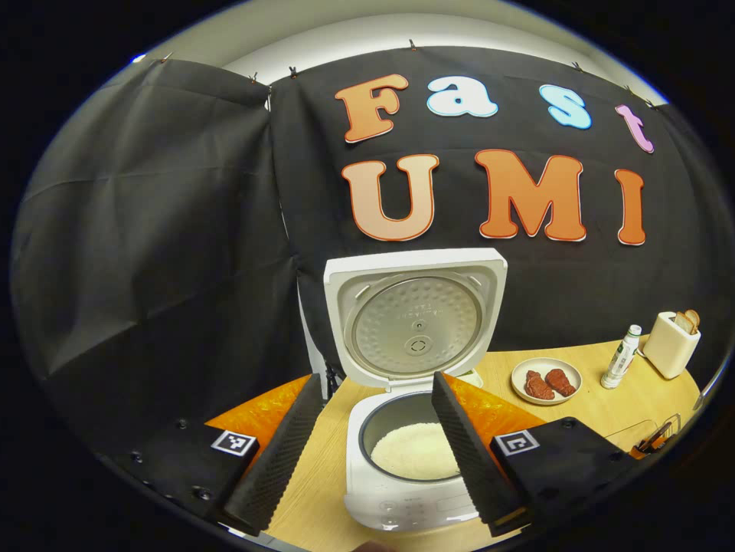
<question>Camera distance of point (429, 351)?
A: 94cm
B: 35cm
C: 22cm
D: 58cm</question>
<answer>B: 35cm</answer>
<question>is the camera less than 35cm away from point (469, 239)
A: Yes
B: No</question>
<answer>B: No</answer>
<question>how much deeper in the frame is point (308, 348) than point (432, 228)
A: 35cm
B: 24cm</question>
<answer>A: 35cm</answer>
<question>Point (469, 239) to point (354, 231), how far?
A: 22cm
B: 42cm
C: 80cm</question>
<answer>B: 42cm</answer>
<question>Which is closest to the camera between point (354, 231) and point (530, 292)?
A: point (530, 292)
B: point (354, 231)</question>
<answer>A: point (530, 292)</answer>
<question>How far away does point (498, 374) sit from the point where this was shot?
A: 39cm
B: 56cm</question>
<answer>B: 56cm</answer>
